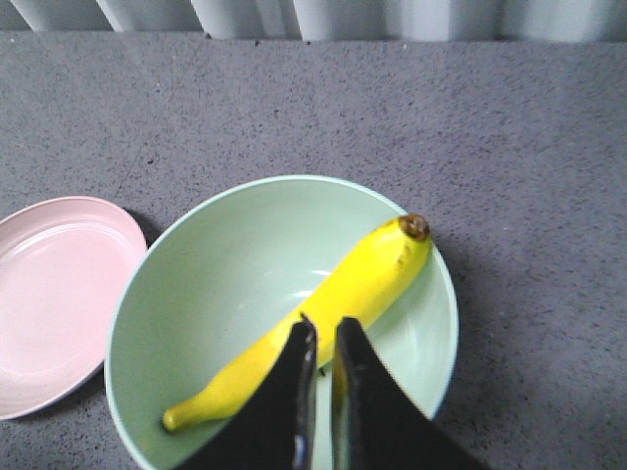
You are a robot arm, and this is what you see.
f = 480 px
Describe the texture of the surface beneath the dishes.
It is dark grey with a fine, speckled, fabric-like texture.
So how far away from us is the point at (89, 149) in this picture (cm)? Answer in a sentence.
Its depth is about 51.5 cm.
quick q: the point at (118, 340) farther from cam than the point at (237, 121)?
Nope.
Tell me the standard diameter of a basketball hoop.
18 inches (about 46 cm)
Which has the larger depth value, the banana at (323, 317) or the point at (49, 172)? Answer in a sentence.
The point at (49, 172), it's more distant.
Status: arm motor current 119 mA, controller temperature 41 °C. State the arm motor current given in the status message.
119 mA
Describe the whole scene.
A yellow banana lies in a pale green bowl on a dark grey surface, with part of a pink dish to the left. The dark, blurred jaws of a gripper reach in from the bottom edge. A pale, ridged surface runs along the top.
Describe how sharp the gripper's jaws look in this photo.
Dark and blurry
